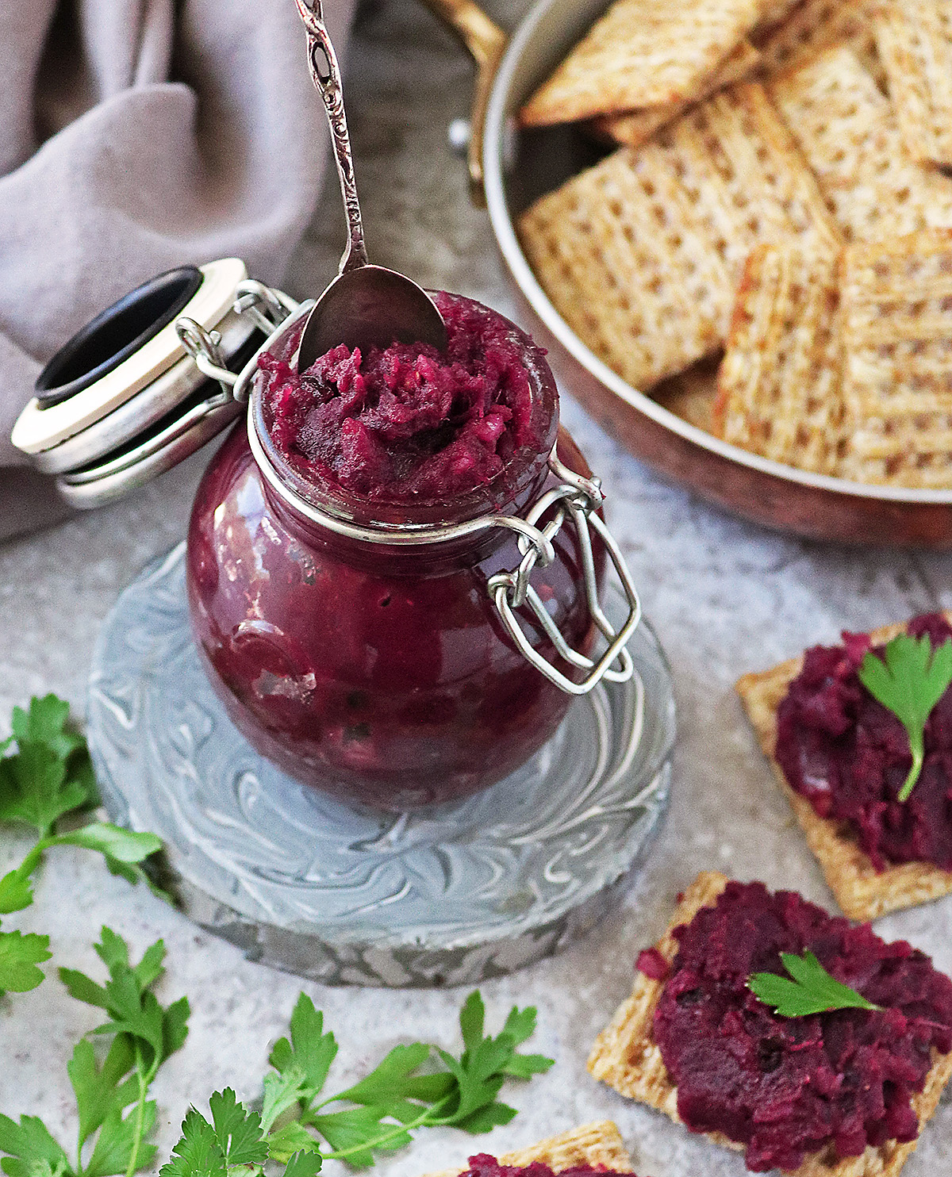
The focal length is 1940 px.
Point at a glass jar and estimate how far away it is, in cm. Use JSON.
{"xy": [399, 611], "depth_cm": 27.4}
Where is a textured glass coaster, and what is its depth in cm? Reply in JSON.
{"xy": [370, 860], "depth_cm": 32.3}
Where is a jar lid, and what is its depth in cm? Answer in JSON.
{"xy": [138, 385], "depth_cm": 28.2}
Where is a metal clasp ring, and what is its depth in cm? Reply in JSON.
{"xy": [542, 553], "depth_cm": 26.5}
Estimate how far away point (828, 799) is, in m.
0.34
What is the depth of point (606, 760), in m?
0.34
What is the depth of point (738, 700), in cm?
36.3
